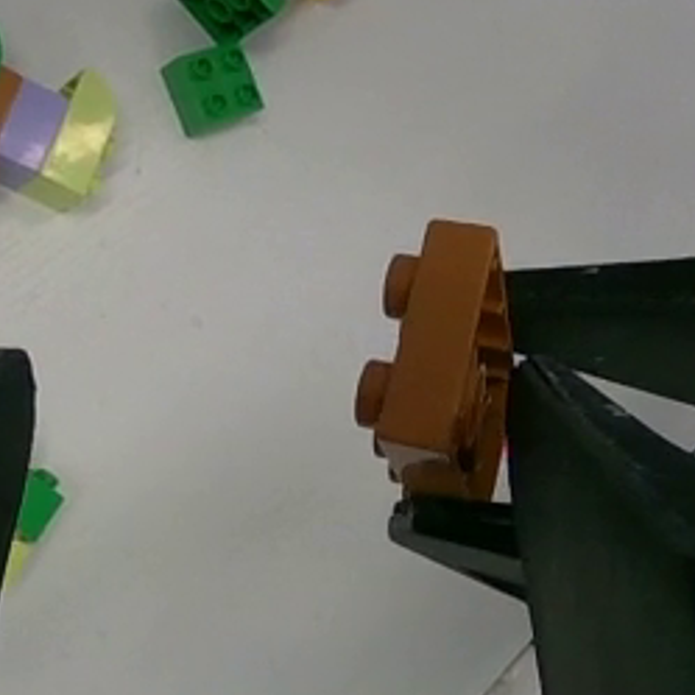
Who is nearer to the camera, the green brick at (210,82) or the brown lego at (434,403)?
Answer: The brown lego is closer to the camera.
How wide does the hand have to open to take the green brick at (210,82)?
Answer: My estimate is 3.4 centimetres.
